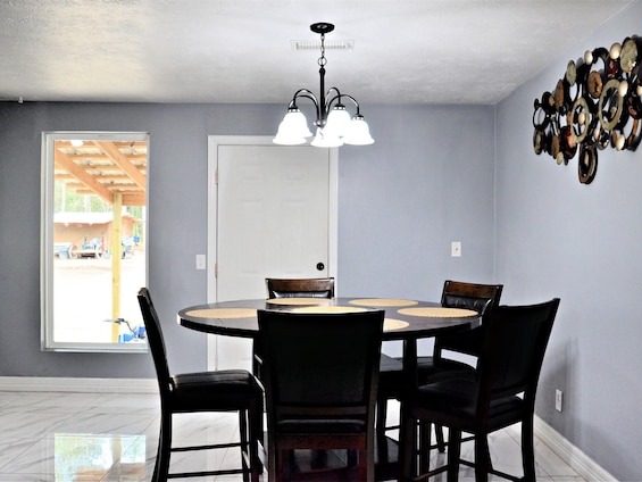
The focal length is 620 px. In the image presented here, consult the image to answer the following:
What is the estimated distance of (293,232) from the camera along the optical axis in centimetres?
469

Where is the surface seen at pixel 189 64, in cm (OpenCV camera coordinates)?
(-76, -102, 361)

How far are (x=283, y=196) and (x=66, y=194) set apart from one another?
1.67 meters

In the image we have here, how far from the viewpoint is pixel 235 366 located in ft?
15.4

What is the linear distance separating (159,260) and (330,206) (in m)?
1.34

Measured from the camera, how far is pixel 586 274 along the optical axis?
122 inches

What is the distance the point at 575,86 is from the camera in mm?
3175

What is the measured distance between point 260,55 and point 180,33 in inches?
20.4

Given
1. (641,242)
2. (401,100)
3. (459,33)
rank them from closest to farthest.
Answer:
(641,242), (459,33), (401,100)

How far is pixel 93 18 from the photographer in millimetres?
2870

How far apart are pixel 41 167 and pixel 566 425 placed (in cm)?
398

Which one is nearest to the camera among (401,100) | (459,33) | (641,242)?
(641,242)

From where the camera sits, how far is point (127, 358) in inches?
185

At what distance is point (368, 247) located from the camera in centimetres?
472

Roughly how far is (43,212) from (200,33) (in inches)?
93.2

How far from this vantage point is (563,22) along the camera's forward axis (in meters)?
2.87

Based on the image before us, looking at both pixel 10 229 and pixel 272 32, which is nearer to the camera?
pixel 272 32

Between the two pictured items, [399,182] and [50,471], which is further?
[399,182]

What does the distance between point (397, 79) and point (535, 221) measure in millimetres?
1236

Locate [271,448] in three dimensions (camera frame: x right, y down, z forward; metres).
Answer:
(-0.17, 0.69, 2.09)

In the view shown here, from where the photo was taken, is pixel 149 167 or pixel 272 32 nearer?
pixel 272 32

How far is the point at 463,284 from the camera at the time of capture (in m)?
3.33

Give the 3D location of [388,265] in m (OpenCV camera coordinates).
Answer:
(0.51, 0.18, 4.71)
